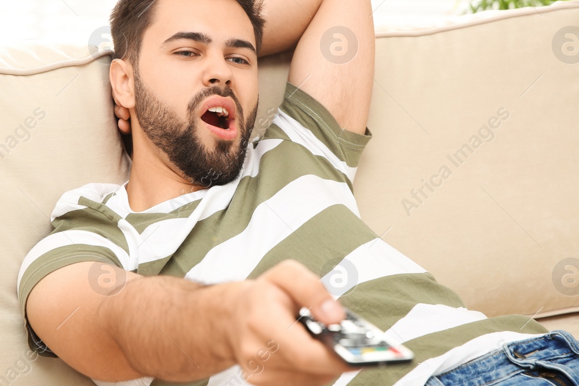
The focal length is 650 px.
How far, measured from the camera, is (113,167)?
3.74ft

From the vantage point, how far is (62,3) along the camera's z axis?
2193 mm

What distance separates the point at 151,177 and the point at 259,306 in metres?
0.67

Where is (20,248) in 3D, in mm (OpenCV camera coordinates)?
(-422, 88, 987)

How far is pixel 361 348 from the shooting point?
1.48ft

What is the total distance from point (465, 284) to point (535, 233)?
183mm

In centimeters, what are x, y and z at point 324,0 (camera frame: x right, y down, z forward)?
(7, -39, 130)

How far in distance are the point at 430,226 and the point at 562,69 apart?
0.47 meters

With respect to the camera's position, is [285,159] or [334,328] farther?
[285,159]

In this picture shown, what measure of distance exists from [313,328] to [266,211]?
1.81 feet

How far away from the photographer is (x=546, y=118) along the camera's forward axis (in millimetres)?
1396

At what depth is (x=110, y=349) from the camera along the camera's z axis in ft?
2.45

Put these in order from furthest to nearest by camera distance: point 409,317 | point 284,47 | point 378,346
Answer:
point 284,47 → point 409,317 → point 378,346

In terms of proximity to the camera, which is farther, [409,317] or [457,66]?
[457,66]

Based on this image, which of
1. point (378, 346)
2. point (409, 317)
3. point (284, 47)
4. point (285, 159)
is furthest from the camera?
point (284, 47)

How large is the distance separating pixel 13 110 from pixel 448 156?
82cm

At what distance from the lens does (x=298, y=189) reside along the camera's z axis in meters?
1.06

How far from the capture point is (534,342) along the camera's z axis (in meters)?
0.91

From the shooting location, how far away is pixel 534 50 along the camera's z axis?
1.41 meters

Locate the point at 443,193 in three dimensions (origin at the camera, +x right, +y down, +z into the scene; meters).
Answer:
(0.30, 0.00, 1.31)

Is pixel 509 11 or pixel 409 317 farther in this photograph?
pixel 509 11

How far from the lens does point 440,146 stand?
1.32m

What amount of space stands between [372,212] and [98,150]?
1.73ft
